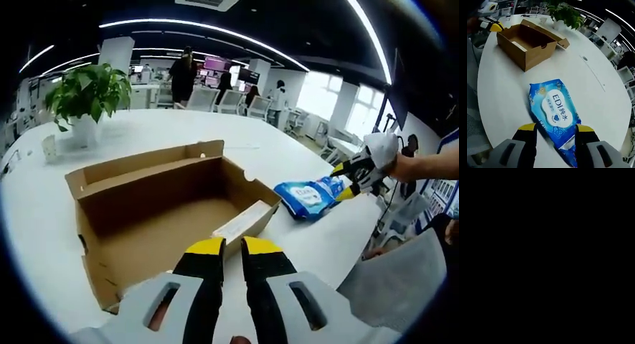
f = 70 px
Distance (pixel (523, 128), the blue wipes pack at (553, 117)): 104 millimetres
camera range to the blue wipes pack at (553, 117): 170 millimetres
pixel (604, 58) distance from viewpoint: 676 millimetres
